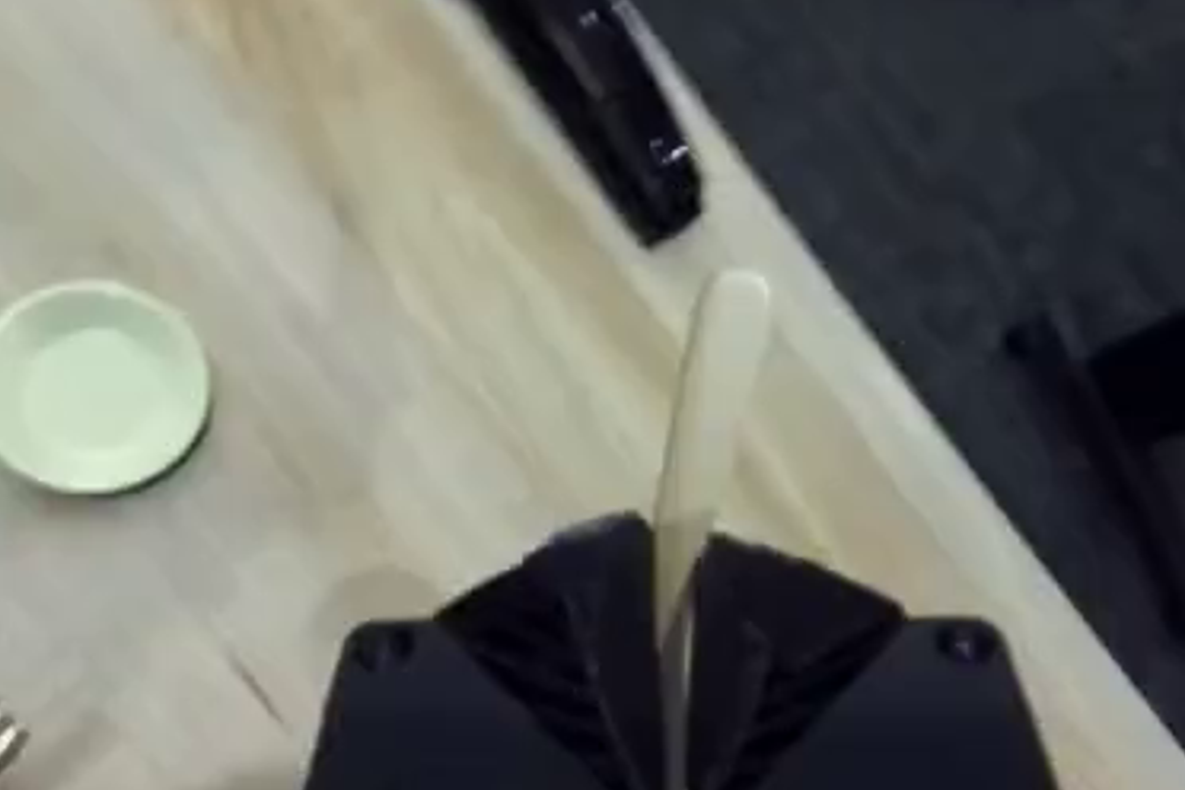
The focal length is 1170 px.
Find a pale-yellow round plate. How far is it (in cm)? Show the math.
Location: (87, 358)
Edge pixels: (89, 281), (89, 492)
Apparent size = 492 - 281 = 211 px
True size: about 7.9 cm
Depth = focal length * true size / apparent size = 1170 * 7.9 / 211 = 43.8 cm
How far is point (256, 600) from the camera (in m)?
0.44
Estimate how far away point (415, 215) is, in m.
0.49
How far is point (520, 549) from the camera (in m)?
0.48
